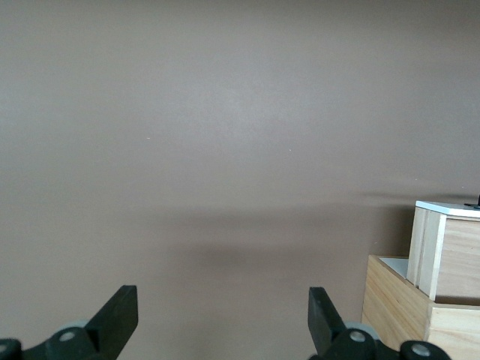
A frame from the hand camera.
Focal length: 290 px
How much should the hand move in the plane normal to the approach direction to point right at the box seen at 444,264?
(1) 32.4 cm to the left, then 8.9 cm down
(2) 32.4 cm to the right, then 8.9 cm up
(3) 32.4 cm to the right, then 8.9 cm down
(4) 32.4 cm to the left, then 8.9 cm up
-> (3)
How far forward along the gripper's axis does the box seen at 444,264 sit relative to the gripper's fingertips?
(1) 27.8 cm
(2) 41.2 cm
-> (1)
